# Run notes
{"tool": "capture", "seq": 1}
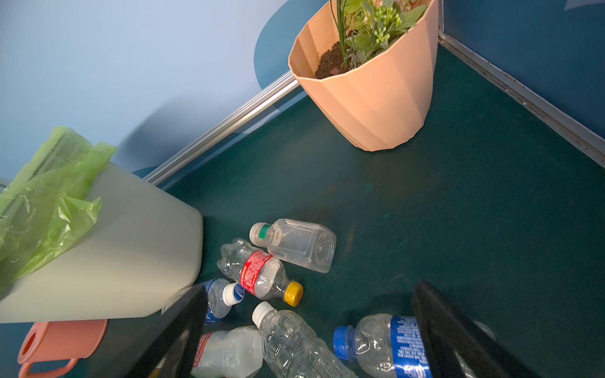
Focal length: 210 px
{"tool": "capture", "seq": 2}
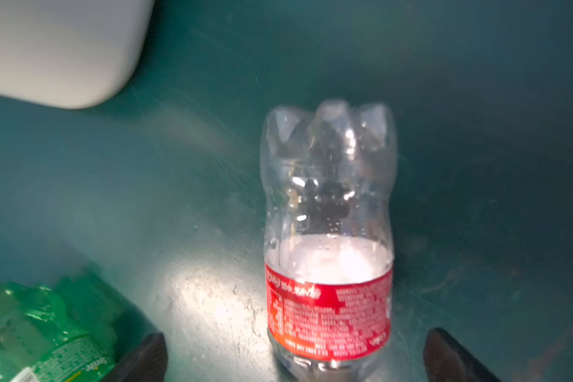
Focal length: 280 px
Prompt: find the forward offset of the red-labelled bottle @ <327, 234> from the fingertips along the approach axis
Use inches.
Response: about 1.2 inches

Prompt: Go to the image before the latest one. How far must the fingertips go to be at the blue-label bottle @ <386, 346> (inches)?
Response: about 7.1 inches

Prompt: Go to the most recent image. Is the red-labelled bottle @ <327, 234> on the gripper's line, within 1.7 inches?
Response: yes

